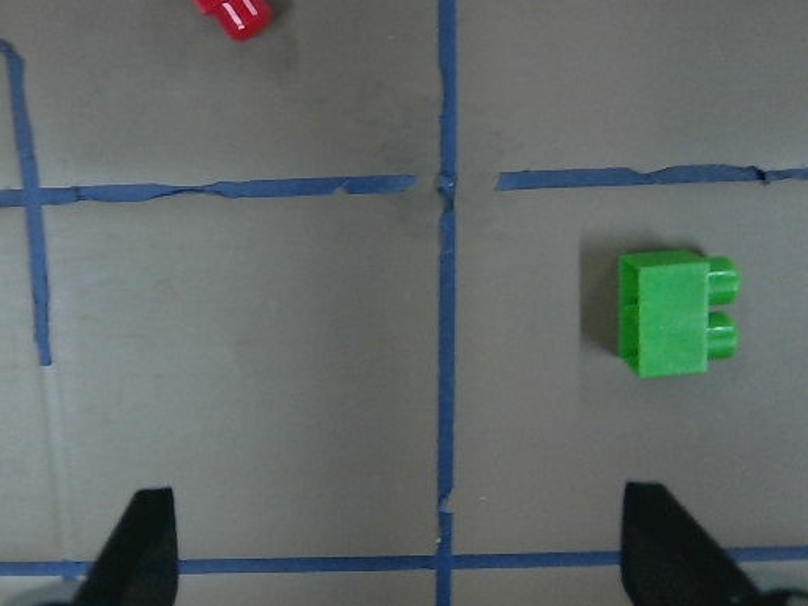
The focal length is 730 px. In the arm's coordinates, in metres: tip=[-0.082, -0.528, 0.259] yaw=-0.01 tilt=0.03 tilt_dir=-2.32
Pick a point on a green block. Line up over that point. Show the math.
Green block: pixel (669, 289)
Going straight down, the gripper lands at: (372, 276)
Error right in the image ≈ 0.158 m
Error up in the image ≈ -0.005 m
Image right, in the arm's axes = (cos(yaw), sin(yaw)) = (cos(-0.01), sin(-0.01)) = (1.000, -0.010)
Image up, in the arm's axes = (-sin(yaw), cos(yaw)) = (0.010, 1.000)
Move = error right · image right + error up · image up = 0.158 · (1.000, -0.010) + (-0.005) · (0.010, 1.000) = (0.158, -0.007) m
Goal = tip + move = (-0.082, -0.528) + (0.158, -0.007) = (0.076, -0.535) m
Distance to move = √(0.158² + (-0.007)²) = 0.158 m
Lined up already (within 0.02 m)? 0.158 ≥ 0.02, so no
